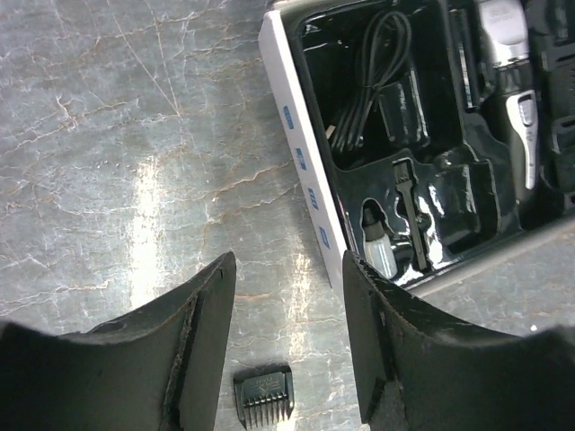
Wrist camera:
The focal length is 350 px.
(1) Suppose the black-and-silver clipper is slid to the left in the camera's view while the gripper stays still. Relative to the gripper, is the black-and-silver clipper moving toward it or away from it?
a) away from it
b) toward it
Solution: b
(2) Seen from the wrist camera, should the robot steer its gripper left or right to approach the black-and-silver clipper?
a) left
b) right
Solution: b
